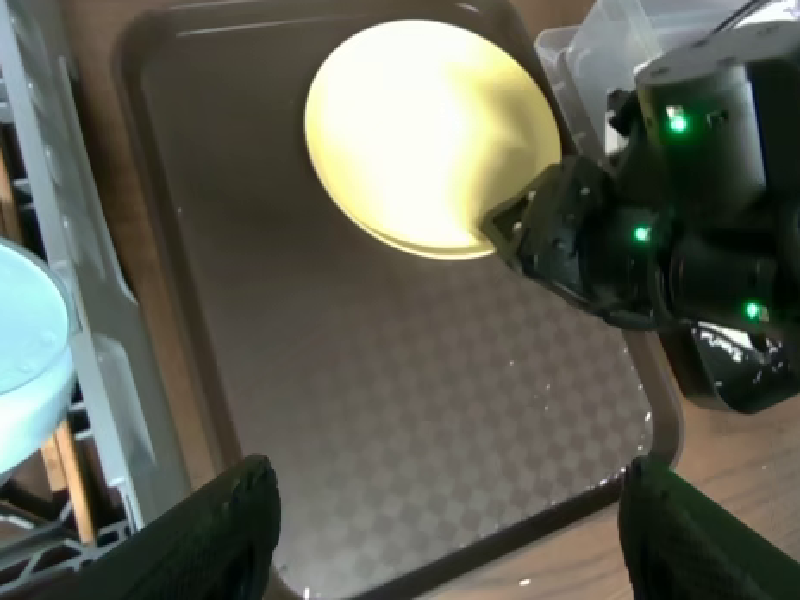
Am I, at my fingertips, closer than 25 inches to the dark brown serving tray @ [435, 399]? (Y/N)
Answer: Y.
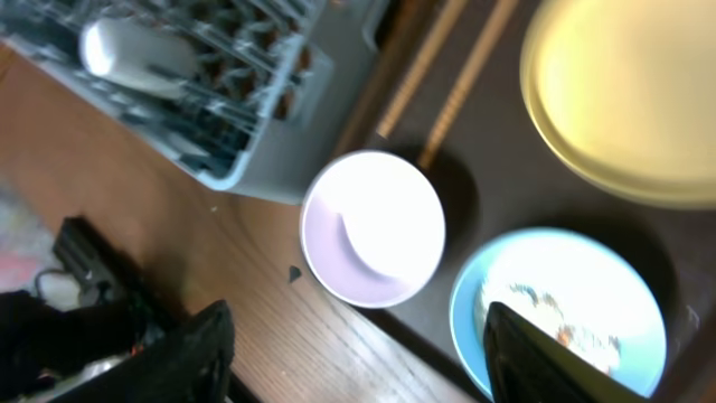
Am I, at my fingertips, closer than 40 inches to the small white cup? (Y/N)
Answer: Y.
